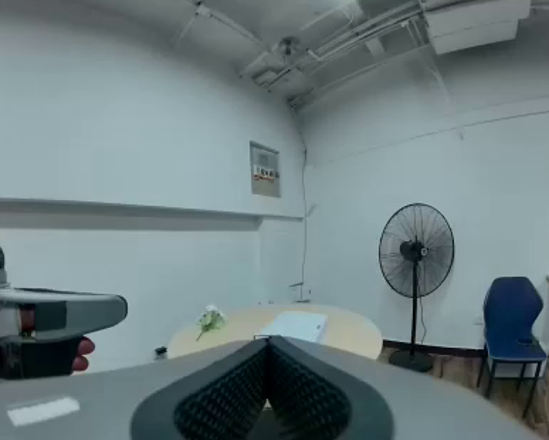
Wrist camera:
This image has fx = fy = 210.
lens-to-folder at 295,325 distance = 0.89 meters.
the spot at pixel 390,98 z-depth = 1.96 meters.
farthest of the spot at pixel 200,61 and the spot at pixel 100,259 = The spot at pixel 200,61.
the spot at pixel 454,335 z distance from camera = 1.45 meters.
